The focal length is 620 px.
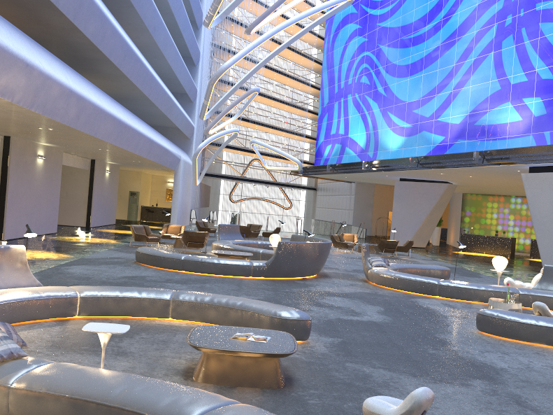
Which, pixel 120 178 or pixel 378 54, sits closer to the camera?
pixel 378 54

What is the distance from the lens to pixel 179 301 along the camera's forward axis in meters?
9.20

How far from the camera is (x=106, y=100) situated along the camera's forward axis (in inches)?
744

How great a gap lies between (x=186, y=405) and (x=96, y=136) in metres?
15.1

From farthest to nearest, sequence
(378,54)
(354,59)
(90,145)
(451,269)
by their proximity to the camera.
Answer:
(354,59), (378,54), (451,269), (90,145)

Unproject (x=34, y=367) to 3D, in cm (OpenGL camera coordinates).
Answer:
(-196, -129, -494)

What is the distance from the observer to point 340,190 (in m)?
55.6

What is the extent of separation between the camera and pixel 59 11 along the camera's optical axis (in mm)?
16895

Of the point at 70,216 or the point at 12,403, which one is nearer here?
the point at 12,403

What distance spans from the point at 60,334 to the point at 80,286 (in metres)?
1.39

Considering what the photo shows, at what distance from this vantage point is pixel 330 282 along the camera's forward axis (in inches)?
631

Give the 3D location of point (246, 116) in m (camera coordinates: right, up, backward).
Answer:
(-2.61, 7.86, -53.52)

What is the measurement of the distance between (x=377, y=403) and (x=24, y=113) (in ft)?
36.9

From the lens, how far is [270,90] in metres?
56.4

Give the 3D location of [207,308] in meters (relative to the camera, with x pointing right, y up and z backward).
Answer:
(-1.02, -1.49, -9.13)

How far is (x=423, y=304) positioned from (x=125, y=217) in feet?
108

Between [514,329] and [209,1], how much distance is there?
24.5 meters

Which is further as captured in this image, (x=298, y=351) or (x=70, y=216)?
(x=70, y=216)

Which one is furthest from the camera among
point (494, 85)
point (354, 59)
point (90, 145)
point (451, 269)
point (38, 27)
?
point (354, 59)

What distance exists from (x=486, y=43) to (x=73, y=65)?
18.0 meters

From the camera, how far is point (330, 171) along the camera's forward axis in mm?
39477

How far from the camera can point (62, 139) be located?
65.6 feet

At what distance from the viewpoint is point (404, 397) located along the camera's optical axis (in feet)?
21.2
